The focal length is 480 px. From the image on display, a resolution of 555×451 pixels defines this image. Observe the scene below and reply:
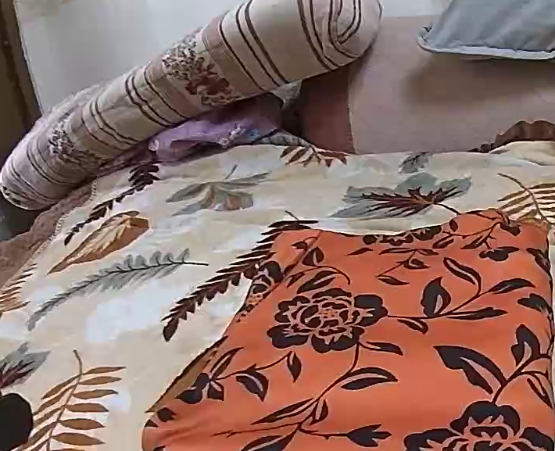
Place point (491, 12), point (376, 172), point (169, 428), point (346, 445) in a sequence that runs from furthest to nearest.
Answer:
point (376, 172)
point (491, 12)
point (169, 428)
point (346, 445)

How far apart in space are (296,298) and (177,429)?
12.6 cm

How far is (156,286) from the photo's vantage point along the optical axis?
0.504m

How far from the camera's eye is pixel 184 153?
0.759 m

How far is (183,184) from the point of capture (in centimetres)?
73.6

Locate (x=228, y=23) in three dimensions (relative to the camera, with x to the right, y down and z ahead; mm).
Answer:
(-78, -264, 596)

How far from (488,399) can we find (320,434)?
0.294 feet

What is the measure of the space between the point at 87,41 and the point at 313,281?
1058mm

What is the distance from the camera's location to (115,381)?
38.2 centimetres

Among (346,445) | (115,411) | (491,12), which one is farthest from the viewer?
(491,12)

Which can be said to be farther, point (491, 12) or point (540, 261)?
point (491, 12)

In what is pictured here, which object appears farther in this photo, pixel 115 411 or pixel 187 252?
pixel 187 252

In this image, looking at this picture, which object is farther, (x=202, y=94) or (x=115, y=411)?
(x=202, y=94)

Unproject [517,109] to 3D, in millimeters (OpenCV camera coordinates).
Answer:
(303, -168, 575)

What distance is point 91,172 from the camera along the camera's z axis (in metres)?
0.838

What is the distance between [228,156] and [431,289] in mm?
495

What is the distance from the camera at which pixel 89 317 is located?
0.486 metres

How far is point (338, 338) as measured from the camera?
291 mm

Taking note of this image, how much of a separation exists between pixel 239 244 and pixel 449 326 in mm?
308

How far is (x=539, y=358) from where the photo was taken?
0.232m

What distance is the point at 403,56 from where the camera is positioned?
0.651m

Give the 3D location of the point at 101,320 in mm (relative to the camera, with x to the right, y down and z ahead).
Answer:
(-187, 86, 474)

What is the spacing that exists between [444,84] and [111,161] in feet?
1.836
